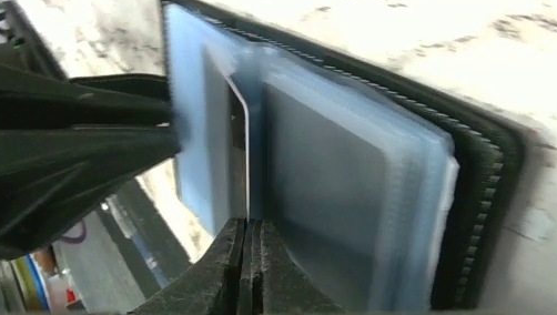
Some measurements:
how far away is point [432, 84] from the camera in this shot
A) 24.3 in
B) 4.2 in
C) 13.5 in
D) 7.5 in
B) 4.2 in
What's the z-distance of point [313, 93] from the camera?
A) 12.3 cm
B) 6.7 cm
A) 12.3 cm
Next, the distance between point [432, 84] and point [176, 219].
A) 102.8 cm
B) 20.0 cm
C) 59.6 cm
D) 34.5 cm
B) 20.0 cm
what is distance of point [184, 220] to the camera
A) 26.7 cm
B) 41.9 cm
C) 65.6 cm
A) 26.7 cm
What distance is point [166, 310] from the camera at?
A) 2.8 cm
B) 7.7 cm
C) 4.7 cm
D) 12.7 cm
B) 7.7 cm
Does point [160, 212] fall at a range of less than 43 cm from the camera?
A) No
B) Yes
B) Yes
